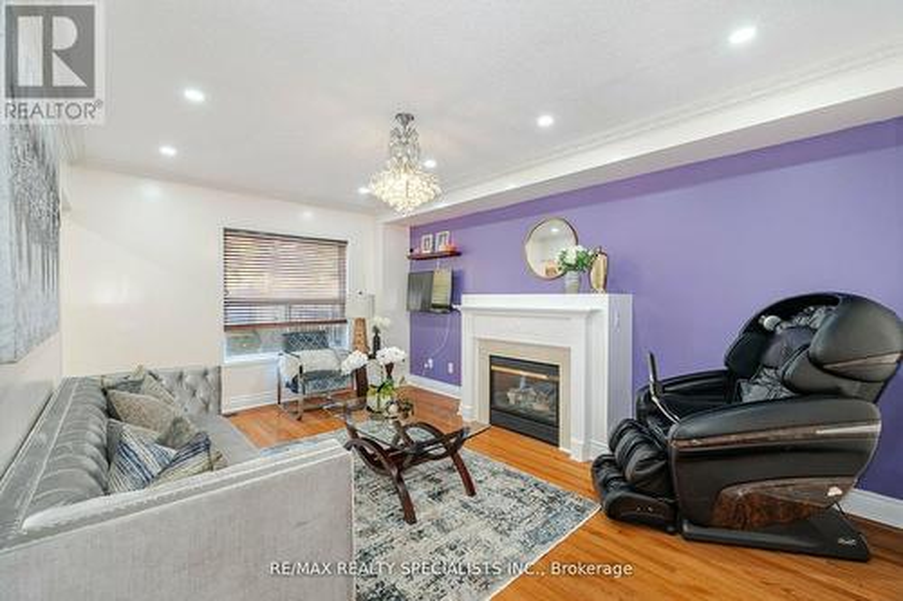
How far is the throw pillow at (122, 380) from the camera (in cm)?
251.2
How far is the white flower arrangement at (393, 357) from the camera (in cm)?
306.1
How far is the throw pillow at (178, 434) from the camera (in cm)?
188.1
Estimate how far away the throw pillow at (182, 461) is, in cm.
144.2
